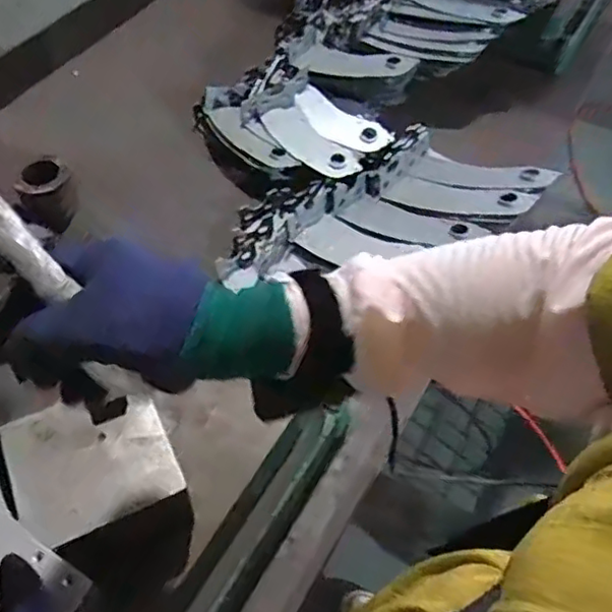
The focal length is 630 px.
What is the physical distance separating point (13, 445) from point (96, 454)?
69 millimetres

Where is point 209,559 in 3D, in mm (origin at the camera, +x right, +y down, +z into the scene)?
(-88, 228, 570)

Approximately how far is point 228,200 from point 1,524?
561 millimetres

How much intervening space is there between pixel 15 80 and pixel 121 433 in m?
1.311

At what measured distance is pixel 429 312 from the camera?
0.368 m

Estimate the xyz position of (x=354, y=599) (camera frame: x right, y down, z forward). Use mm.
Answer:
(90, 568, 1262)

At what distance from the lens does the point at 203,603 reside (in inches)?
21.99

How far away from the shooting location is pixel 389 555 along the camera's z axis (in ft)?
4.372

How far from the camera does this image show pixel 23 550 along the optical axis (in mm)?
457

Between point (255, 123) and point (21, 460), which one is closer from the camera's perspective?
point (21, 460)

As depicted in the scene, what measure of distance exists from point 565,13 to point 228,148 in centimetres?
61.8

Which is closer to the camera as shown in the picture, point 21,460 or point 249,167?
point 21,460

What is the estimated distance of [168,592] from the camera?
0.543m

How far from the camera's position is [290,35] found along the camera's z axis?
1075 millimetres

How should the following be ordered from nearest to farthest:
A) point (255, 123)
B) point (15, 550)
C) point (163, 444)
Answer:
1. point (15, 550)
2. point (163, 444)
3. point (255, 123)

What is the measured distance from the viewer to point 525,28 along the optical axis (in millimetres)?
994

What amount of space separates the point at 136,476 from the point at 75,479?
50 mm

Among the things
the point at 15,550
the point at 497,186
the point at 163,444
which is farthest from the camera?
the point at 497,186

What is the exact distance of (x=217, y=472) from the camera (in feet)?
1.970

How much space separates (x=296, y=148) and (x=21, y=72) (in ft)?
3.274

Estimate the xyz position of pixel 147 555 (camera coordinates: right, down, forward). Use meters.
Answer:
(-0.137, 0.214, 0.538)

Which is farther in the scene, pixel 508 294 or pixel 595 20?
pixel 595 20

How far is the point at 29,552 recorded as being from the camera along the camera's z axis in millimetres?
457
